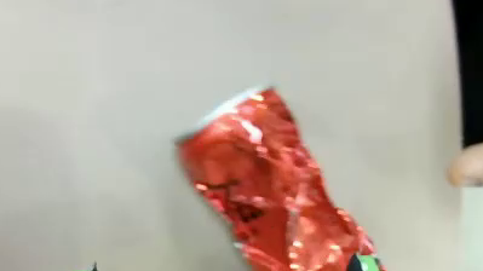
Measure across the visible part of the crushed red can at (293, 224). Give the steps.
Actual size ≈ 4.4 cm
Endpoints: (243, 255), (331, 202)
Size in the image = sqrt((331 - 243)^2 + (255 - 202)^2) = 103 px
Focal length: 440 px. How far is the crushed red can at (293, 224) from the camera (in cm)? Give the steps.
Depth = focal length * actual size / size in the image = 440 * 4.4 / 103 = 18.8 cm
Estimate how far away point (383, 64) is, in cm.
23.6
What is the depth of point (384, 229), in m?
0.227
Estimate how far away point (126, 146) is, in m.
0.210
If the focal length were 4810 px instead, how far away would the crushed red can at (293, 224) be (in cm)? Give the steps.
Depth = focal length * actual size / size in the image = 4810 * 4.4 / 103 = 205.5 cm
